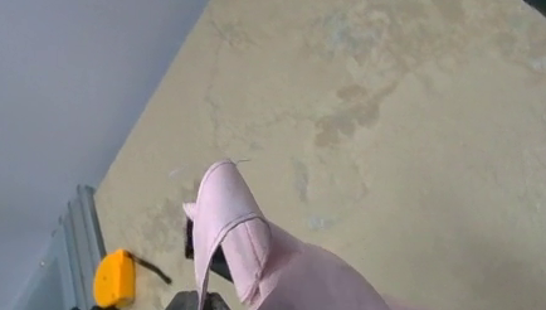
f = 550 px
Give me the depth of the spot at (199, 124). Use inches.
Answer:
21.8 in.
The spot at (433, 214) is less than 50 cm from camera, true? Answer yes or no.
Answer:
Yes.
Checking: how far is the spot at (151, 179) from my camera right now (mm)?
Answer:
596 mm.
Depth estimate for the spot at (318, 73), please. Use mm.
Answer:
439 mm.
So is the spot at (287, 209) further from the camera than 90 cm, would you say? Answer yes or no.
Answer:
No.
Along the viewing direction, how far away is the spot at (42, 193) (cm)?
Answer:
70.5 cm.
